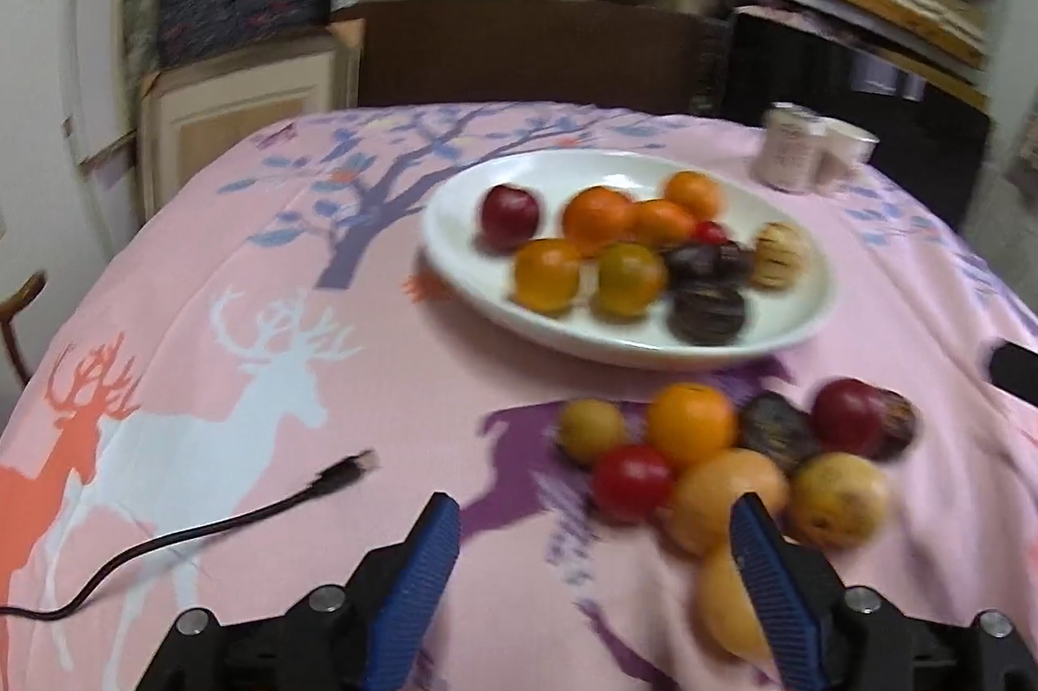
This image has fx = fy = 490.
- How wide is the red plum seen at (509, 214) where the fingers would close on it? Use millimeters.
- That'd be about 36 mm.
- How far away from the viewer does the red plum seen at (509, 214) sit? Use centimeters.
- That's 27.1 cm.
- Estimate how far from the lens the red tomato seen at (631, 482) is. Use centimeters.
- 17.0 cm from the camera.
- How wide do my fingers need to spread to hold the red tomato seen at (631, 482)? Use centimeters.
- Approximately 3.0 cm.
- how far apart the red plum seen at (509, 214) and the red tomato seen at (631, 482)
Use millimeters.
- approx 176 mm
